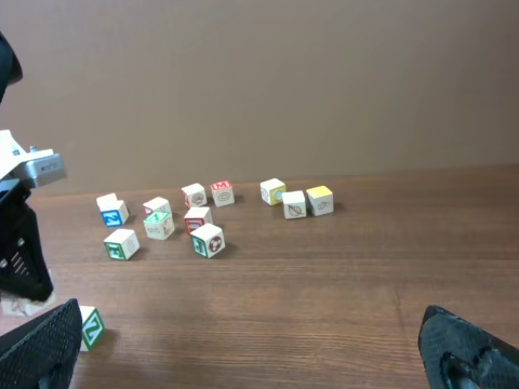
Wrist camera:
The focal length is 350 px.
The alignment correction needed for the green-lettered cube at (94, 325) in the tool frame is 15.3 centimeters left and 18.6 centimeters down.
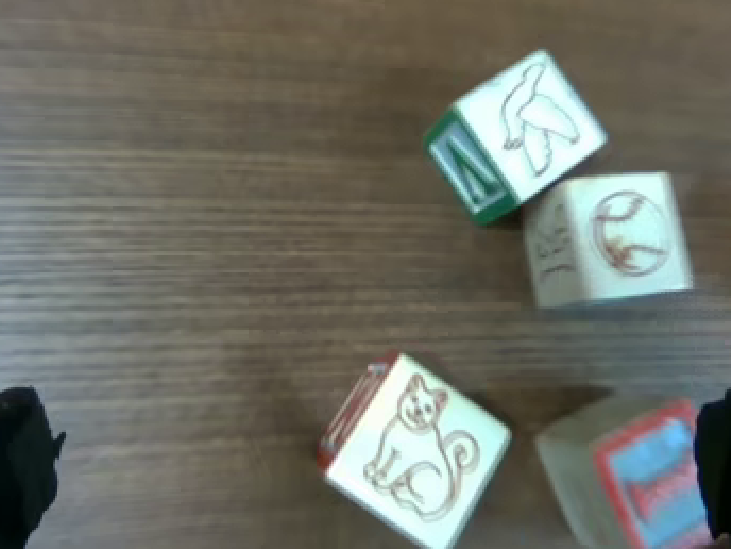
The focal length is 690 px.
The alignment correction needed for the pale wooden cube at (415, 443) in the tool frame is 0.6 centimeters right and 4.4 centimeters down.
